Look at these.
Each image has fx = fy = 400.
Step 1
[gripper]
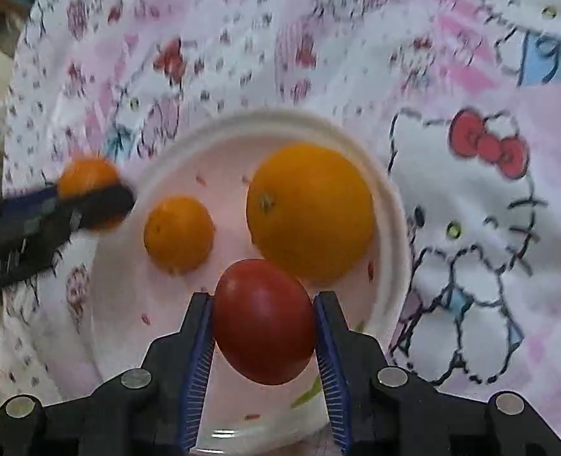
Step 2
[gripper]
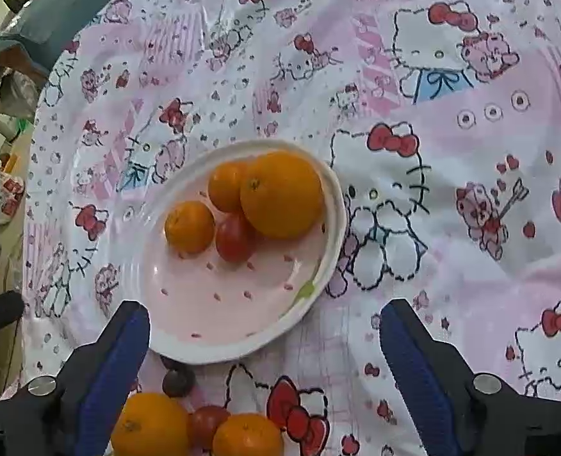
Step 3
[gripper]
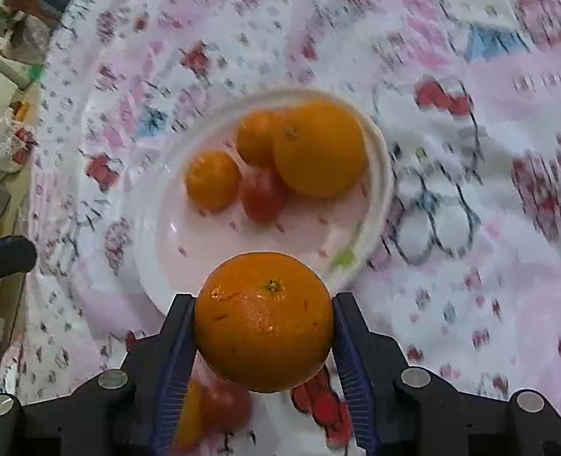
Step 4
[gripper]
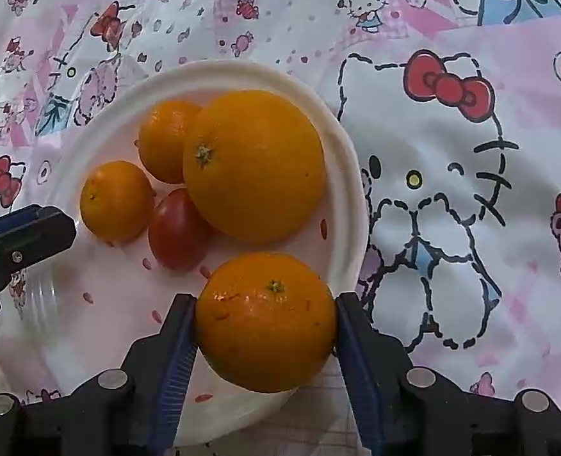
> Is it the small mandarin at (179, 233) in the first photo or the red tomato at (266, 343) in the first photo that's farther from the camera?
The small mandarin.
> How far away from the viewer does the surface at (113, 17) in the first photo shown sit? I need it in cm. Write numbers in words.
Thirty-eight centimetres.
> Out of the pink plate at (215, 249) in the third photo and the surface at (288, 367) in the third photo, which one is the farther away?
The pink plate at (215, 249) in the third photo.
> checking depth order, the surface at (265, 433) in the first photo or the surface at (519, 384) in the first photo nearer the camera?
The surface at (519, 384) in the first photo.
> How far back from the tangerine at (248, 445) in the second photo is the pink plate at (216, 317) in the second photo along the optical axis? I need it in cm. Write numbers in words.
Nine centimetres.
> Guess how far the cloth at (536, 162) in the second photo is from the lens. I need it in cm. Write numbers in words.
Twenty-two centimetres.
